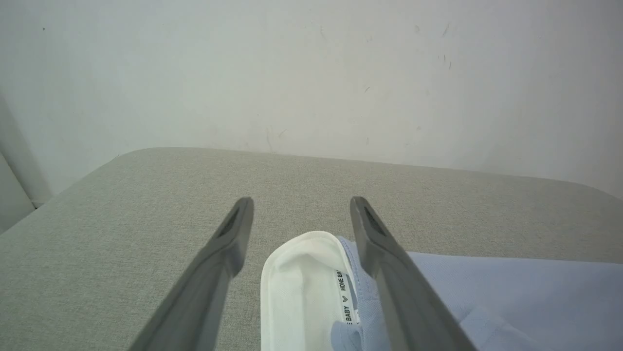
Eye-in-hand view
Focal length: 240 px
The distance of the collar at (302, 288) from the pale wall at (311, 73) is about 47.1 cm.
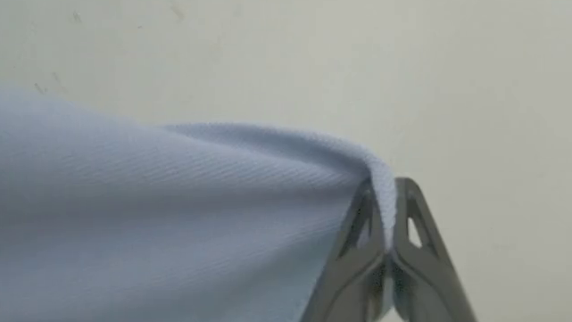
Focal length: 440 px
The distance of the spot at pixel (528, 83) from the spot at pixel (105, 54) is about 48.8 cm.
